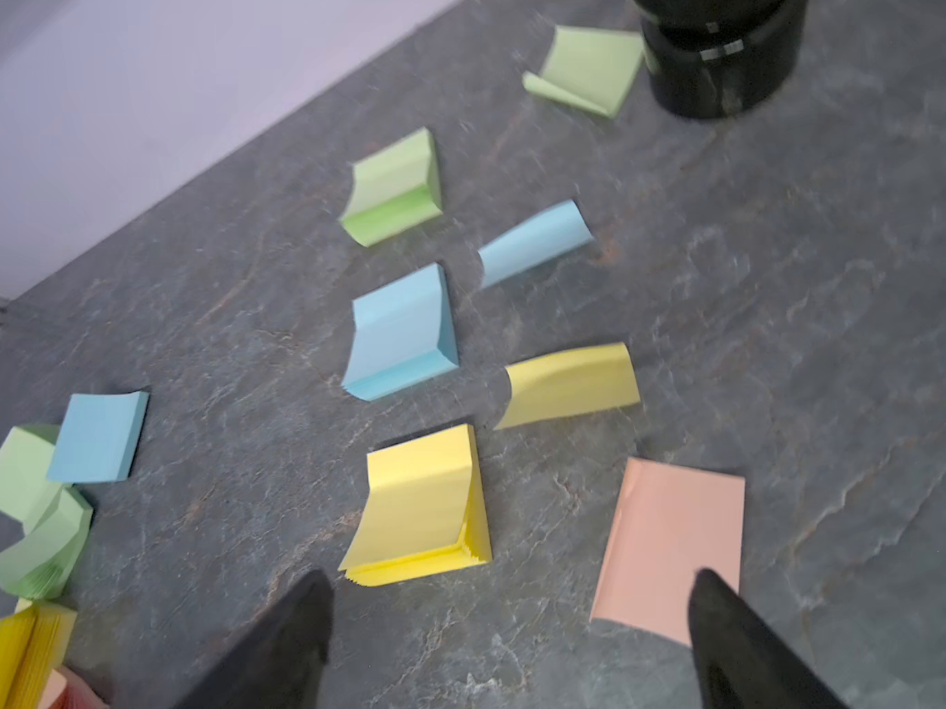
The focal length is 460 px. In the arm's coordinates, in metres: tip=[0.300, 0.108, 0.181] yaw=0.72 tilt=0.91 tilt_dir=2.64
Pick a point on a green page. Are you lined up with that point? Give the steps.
Green page: at (591, 66)
Where the gripper would land if lowered vertically: (639, 558)
Error right in the picture ~ -0.003 m
Error up in the picture ~ 0.315 m
Picture right, in the arm's axes = (cos(yaw), sin(yaw)) = (cos(0.72), sin(0.72)) = (0.752, 0.659)
Picture up, in the arm's axes = (-sin(yaw), cos(yaw)) = (-0.659, 0.752)
Move = error right * picture right + error up * picture up = -0.003 * (0.752, 0.659) + 0.315 * (-0.659, 0.752) = (-0.210, 0.235) m
Target = tip + move = (0.300, 0.108) + (-0.210, 0.235) = (0.090, 0.343) m
Distance to move = sqrt((-0.210)**2 + 0.235**2) = 0.315 m
Lined up (within 0.02 m)? 0.315 >= 0.02, so no
